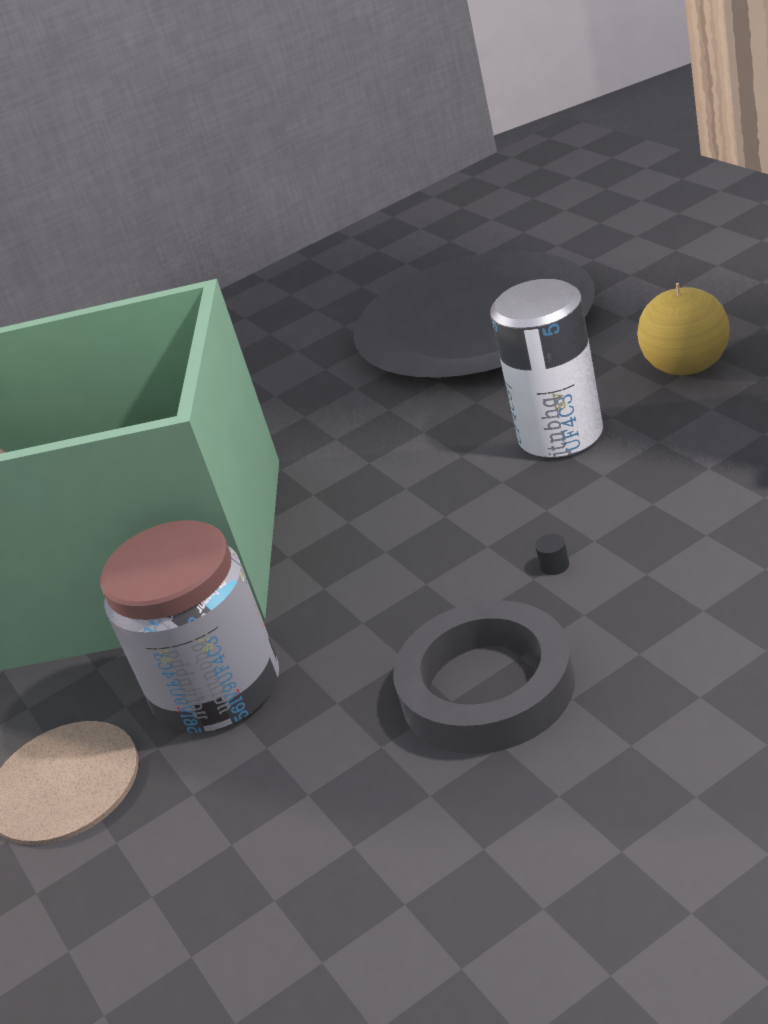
[request] Order the cap at column 552, row 554 and point column 457, row 314 by distance to the camera: which is closest?
[reply] The cap at column 552, row 554
[request] What is the Euclidean distance between the jar at column 189, row 626 and the can at column 547, row 367?
[reply] 33.0 cm
[request] What's the depth to the can at column 547, row 367?
[reply] 98.0 cm
[request] Camera-wise, the jar at column 189, row 626 or the plate at column 453, row 312, which is closer?
[reply] The jar
